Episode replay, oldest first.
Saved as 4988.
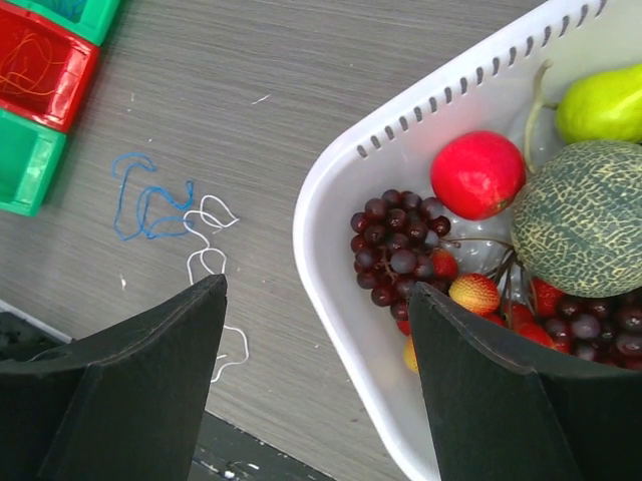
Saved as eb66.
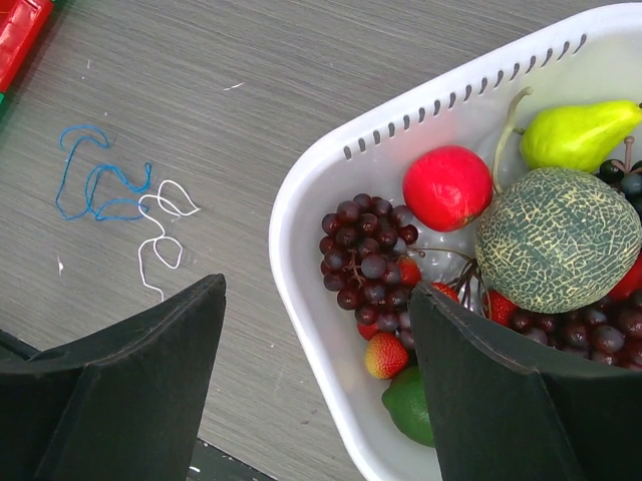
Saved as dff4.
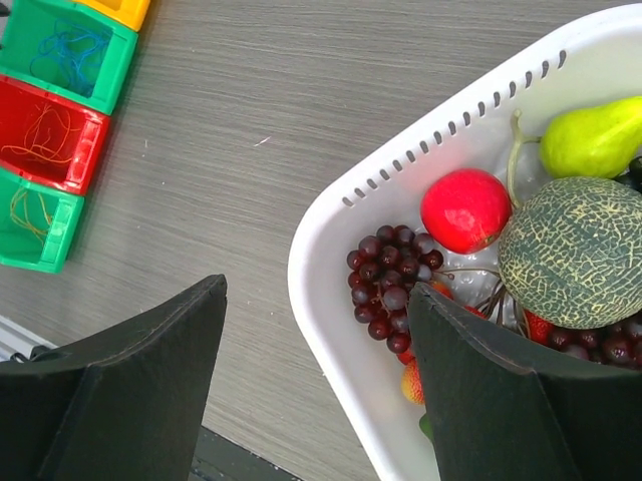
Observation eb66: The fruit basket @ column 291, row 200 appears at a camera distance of 27.9 centimeters.
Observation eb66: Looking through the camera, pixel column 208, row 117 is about 44.7 centimeters away.
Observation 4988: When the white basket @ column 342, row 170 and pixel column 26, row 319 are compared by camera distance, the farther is pixel column 26, row 319.
